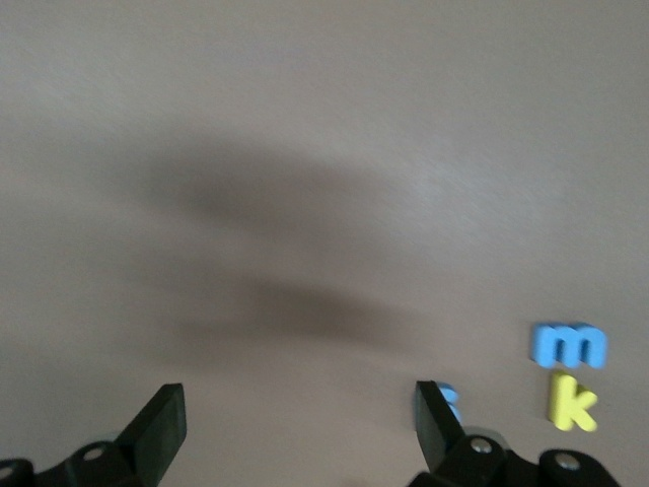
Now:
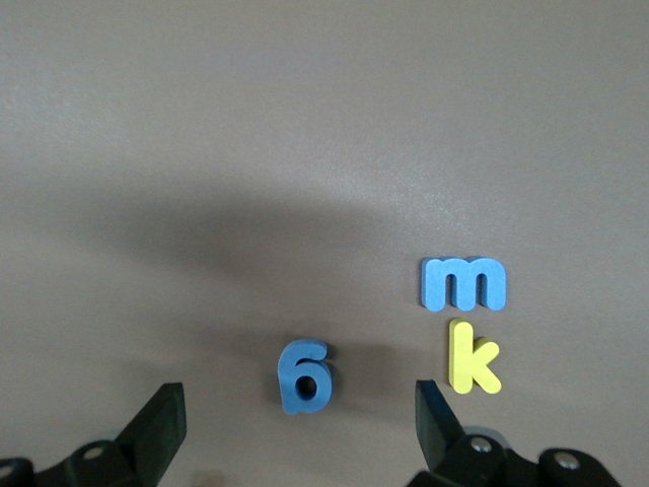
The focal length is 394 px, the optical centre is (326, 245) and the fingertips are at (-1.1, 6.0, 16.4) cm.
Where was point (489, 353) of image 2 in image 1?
[588, 401]
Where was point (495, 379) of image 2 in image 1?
[592, 421]
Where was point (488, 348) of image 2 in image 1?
[587, 397]
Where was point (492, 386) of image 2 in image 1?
[589, 425]
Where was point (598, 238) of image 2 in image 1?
out of view
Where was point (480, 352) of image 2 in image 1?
[580, 399]
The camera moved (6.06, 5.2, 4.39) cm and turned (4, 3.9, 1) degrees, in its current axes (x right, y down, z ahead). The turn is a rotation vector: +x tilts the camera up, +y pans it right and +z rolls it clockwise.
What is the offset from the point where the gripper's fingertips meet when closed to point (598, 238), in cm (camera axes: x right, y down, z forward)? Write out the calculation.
Match in image 1: out of view, so can't triangulate
Depth ≈ 17.9 cm
Right of the camera = (x - centre x) × depth / focal length = (598 - 326) × 17.9 / 394 = 12.4 cm
Down from the camera = (y - centre y) × depth / focal length = (238 - 245) × 17.9 / 394 = -0.3 cm
From the fingertips = (right, down, depth) - fingertips = (12.4, -0.3, 17.9) - (-1.1, 6.0, 16.4) = (13.5, -6.3, 1.5) cm
Would the fingertips close on that exact spot? no
